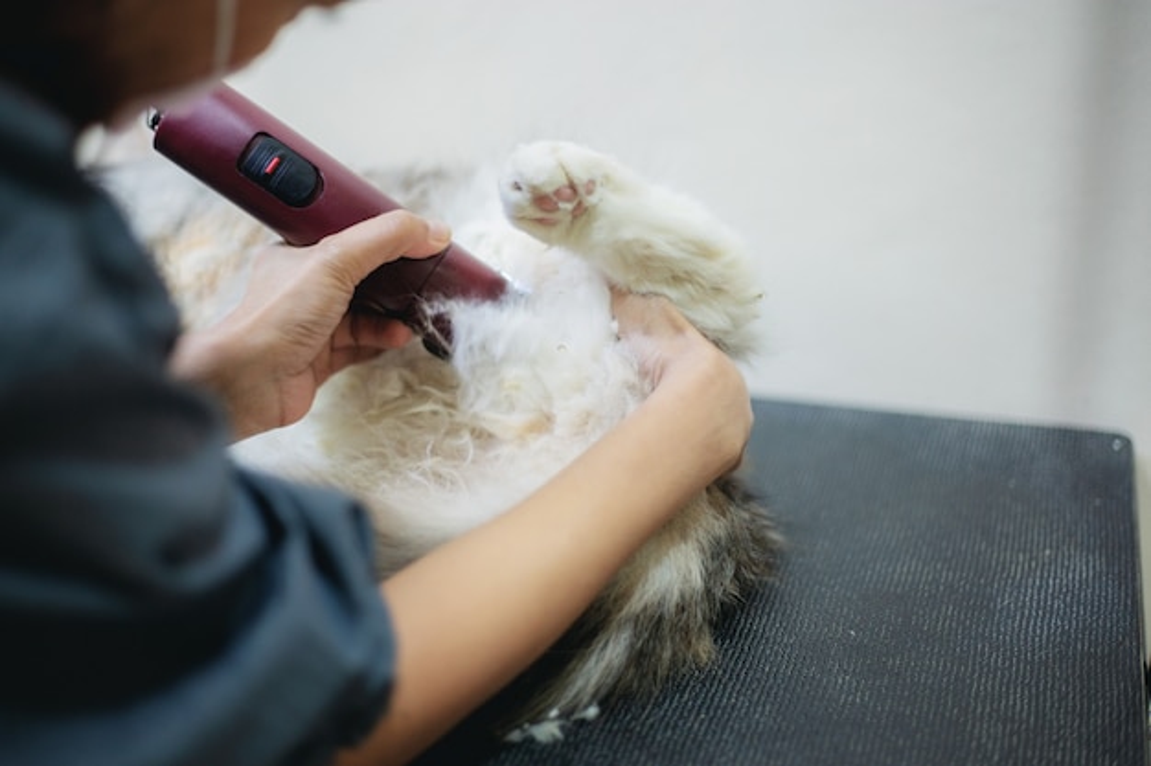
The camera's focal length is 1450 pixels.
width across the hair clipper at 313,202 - 38 mm
